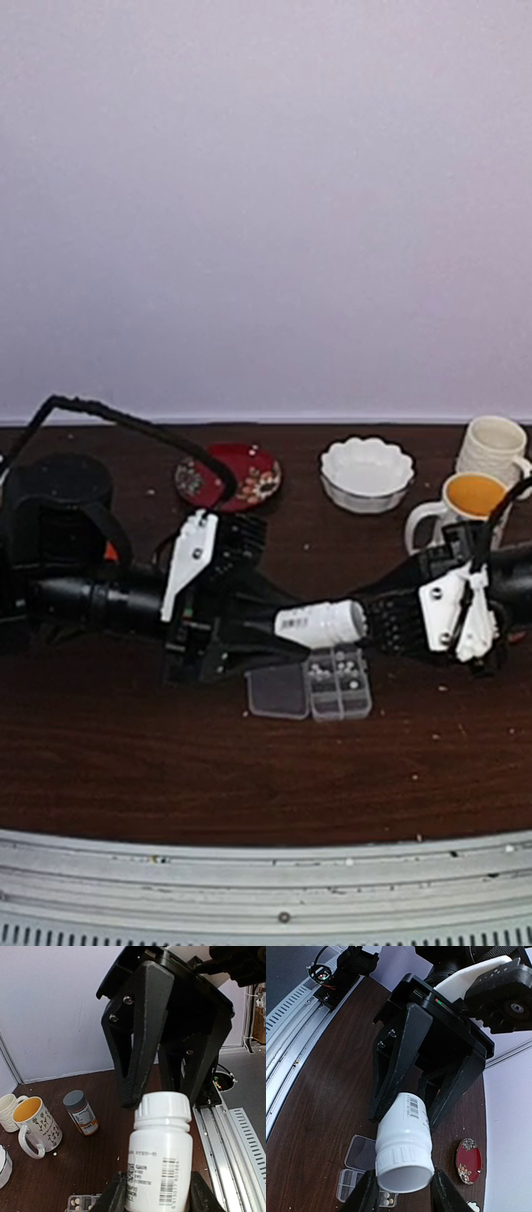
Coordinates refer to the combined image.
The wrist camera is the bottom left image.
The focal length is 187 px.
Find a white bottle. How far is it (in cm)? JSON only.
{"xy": [158, 1167], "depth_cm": 7.4}
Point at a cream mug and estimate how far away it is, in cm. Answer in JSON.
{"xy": [7, 1111], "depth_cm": 42.6}
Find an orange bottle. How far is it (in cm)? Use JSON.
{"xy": [81, 1112], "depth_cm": 39.1}
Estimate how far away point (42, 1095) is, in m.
0.594
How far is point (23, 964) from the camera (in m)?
0.458
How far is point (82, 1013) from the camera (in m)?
0.601
